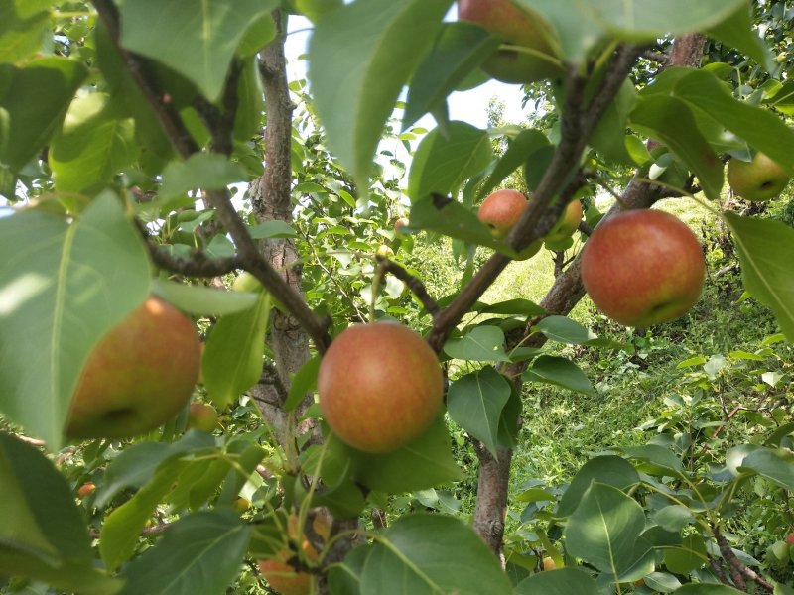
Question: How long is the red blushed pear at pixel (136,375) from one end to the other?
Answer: about 8 cm

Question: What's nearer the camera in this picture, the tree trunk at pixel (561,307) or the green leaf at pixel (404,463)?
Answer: the green leaf

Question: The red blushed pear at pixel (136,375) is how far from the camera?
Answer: about 42 cm

